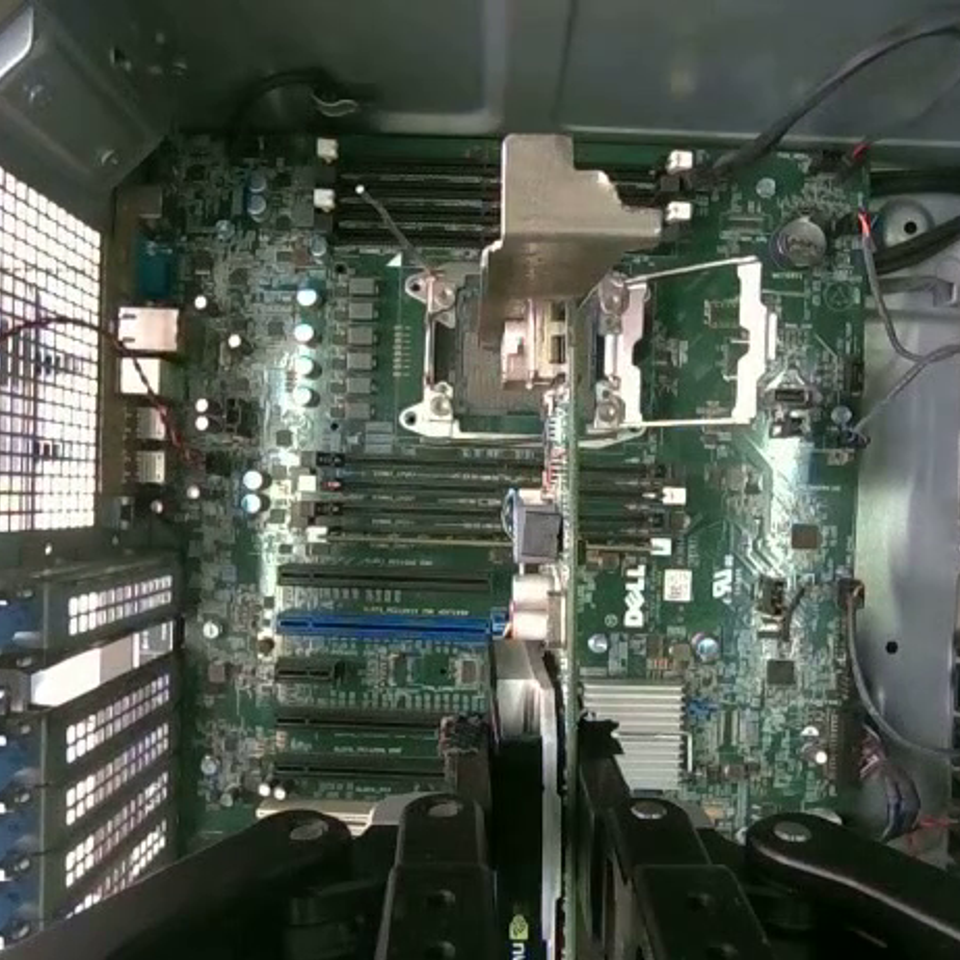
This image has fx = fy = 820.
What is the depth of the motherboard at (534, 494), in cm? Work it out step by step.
Real span ≈ 29.4 cm
Edge pixels: (160, 491), (854, 498)
Span in pixels = sqrt((854 - 160)^2 + (498 - 491)^2) = 694 px
Distance = focal length * real span / span in pixels = 820 * 29.4 / 694 = 34.7 cm
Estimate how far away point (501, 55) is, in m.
0.29
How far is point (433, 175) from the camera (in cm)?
34.4
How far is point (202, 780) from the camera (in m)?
0.35
